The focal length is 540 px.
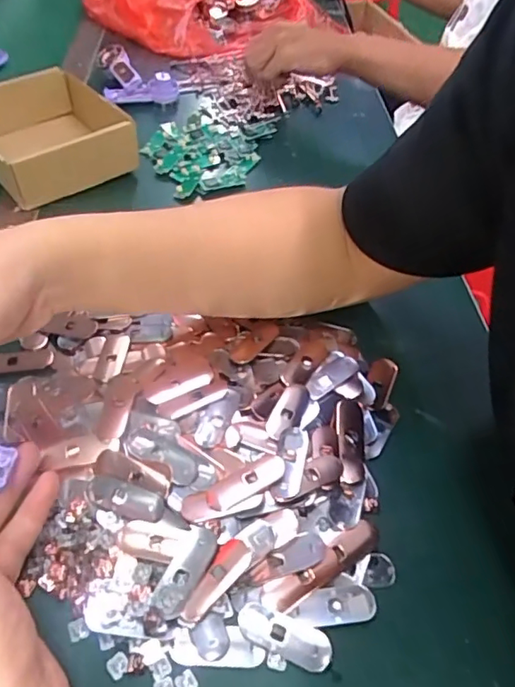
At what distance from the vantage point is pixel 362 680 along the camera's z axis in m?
0.280

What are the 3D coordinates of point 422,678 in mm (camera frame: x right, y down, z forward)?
(85, 174, 284)

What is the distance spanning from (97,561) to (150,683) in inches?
2.67

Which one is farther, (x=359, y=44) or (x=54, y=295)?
(x=359, y=44)

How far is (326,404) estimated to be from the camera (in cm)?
38.4

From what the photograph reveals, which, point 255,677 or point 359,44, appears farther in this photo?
point 359,44

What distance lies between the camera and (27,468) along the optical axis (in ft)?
0.997

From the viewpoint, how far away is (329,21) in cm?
89.3

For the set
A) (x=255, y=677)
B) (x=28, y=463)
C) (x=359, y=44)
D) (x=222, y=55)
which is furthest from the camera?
(x=222, y=55)

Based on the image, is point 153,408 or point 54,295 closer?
point 54,295

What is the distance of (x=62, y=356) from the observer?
1.309ft

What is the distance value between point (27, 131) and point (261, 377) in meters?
0.428

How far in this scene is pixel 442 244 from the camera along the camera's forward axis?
1.144ft

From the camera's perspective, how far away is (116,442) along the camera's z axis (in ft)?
1.118

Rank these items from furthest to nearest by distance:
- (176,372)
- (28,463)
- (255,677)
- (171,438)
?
1. (176,372)
2. (171,438)
3. (28,463)
4. (255,677)

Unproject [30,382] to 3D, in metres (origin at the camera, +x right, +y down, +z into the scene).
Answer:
(-0.163, 0.028, 0.380)

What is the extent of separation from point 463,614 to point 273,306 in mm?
225

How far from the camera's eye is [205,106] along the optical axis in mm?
682

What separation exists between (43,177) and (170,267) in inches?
9.38

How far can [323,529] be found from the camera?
32.5 centimetres

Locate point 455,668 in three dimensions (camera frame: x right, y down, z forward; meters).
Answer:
(0.103, 0.170, 0.287)

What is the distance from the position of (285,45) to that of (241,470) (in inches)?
19.46

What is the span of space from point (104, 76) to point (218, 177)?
0.259 meters
